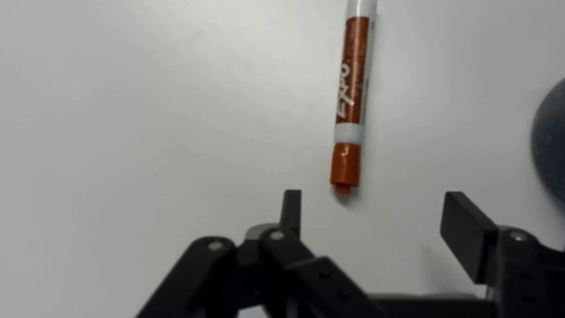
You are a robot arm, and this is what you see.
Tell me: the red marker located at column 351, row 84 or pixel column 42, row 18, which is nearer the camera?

The red marker located at column 351, row 84.

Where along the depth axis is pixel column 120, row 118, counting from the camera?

Approx. 0.246 meters.

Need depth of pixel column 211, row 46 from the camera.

Approx. 0.246 meters.

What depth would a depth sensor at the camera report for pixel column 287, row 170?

Approx. 0.227 meters.

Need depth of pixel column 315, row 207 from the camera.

Approx. 0.222 meters.

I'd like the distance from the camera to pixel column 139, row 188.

Approx. 0.237 meters.

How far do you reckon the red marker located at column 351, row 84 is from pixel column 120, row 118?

Approx. 0.146 meters.

